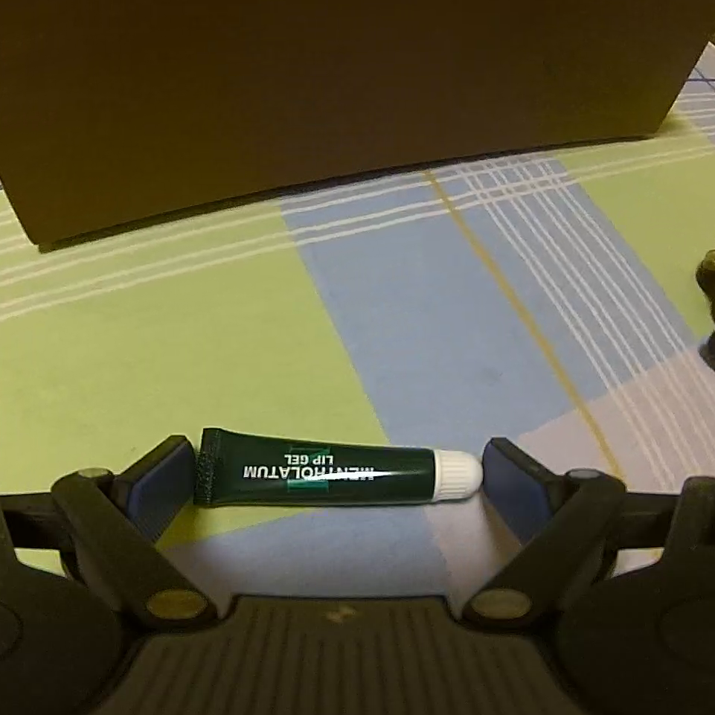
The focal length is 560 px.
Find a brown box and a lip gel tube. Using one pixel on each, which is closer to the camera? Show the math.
Brown box: pixel (323, 69), depth: about 17.9 cm
Lip gel tube: pixel (341, 469), depth: about 14.8 cm
Compare the depths: 14.8 < 17.9
Answer: lip gel tube
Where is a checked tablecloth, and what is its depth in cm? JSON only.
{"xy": [129, 322], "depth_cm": 18.7}
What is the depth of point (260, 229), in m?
0.215
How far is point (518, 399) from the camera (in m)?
0.183
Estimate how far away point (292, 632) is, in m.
0.056
